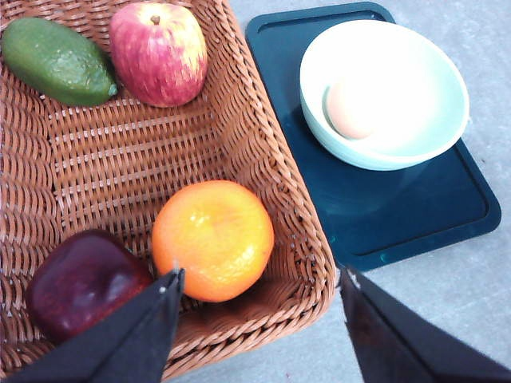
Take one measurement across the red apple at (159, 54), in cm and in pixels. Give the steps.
Actual size ≈ 6.7 cm
Edge pixels: (112, 54), (206, 54)
Size in the image = 206 - 112 = 94 px
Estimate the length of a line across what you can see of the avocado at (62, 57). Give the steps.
Actual size ≈ 5.0 cm
Edge pixels: (44, 93), (76, 32)
Size in the image = √((76 - 44)² + (93 - 32)²) = 69 px
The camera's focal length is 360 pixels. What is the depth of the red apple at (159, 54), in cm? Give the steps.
Distance = focal length × actual size / size in the image = 360 × 6.7 / 94 = 25.7 cm
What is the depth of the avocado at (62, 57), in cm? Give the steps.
Distance = focal length × actual size / size in the image = 360 × 5.0 / 69 = 26.1 cm
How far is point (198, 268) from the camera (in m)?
0.21
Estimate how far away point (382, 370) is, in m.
0.09
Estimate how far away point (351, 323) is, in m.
0.11
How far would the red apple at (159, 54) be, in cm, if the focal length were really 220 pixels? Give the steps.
Distance = focal length × actual size / size in the image = 220 × 6.7 / 94 = 15.7 cm
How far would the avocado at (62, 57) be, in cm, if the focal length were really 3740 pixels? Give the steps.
Distance = focal length × actual size / size in the image = 3740 × 5.0 / 69 = 271.0 cm
